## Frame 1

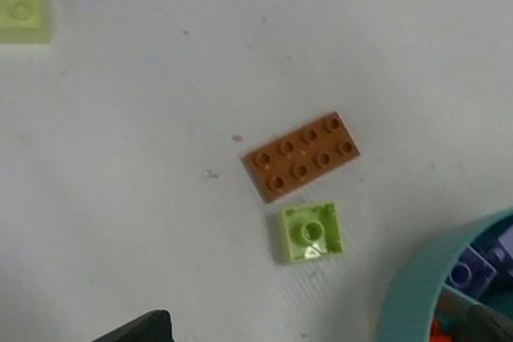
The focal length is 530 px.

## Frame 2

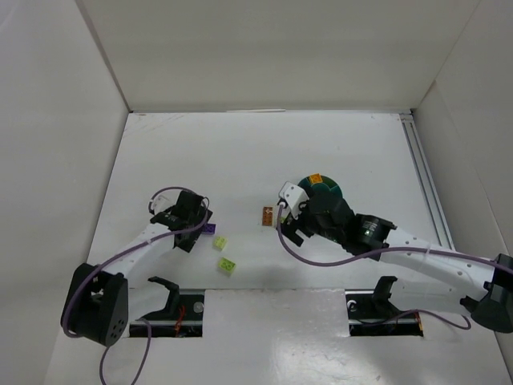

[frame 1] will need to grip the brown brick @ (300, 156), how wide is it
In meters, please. About 0.031 m, judging by the image.
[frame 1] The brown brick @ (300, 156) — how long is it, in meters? 0.066 m.
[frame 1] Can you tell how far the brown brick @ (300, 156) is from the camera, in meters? Maybe 0.316 m.
